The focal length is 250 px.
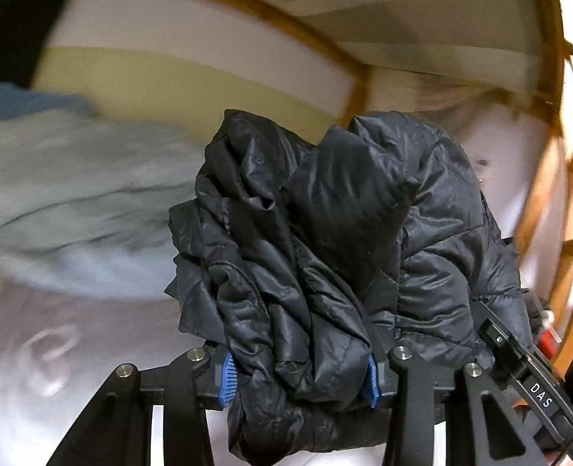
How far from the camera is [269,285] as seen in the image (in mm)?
108

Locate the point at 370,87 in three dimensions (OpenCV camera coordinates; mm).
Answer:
(425, -752, 1081)

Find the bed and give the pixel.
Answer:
(73, 377)

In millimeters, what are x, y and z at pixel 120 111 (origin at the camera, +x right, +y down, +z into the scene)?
(-622, -457, 703)

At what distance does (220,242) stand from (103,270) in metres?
0.45

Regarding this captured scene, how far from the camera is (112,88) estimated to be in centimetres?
64.4

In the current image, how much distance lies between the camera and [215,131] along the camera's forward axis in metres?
0.96

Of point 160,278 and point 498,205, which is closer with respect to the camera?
point 160,278

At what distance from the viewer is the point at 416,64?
2.491 ft

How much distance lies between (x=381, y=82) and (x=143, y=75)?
1074 mm

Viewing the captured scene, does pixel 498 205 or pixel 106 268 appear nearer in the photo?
pixel 106 268

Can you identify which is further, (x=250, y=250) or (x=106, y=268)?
(x=106, y=268)

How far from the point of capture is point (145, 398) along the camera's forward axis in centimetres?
6.3

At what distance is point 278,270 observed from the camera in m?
0.11

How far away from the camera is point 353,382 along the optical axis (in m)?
0.09

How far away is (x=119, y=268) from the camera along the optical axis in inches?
16.70

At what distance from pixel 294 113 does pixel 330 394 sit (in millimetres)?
1216

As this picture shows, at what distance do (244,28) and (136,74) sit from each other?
0.48m
